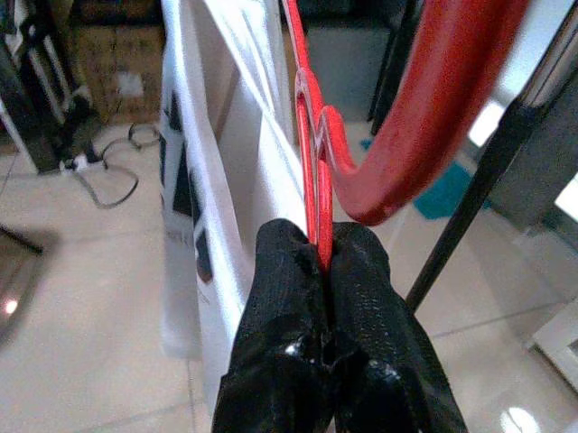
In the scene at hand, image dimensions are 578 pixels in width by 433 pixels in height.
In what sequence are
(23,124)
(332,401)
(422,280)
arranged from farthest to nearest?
(23,124) → (422,280) → (332,401)

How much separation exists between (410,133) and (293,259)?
3.3 cm

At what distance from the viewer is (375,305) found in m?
0.064

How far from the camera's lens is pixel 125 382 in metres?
0.825

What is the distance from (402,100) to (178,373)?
0.918 m

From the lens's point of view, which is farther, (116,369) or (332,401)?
(116,369)

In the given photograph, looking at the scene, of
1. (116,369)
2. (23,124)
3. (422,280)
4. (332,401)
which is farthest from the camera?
(23,124)

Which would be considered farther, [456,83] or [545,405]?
[545,405]

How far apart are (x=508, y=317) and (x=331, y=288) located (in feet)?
3.709

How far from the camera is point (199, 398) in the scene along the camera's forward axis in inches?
32.02

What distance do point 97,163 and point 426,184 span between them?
4.729 feet

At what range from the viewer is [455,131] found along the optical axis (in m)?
0.064

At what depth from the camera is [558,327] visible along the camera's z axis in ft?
2.759

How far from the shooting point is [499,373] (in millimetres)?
888

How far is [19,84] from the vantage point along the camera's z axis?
3.670 ft

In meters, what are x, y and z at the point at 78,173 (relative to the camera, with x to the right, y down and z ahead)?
(-0.752, -0.139, 1.314)

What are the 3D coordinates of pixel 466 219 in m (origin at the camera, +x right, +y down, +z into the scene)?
(0.211, 0.009, 0.421)

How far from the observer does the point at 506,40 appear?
2.47 inches

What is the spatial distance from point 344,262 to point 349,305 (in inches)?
0.47

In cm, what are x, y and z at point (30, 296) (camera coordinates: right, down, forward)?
(-67.8, 22.4, 96.3)

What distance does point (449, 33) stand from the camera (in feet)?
0.208

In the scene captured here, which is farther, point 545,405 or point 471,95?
point 545,405

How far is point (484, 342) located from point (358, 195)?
1061mm
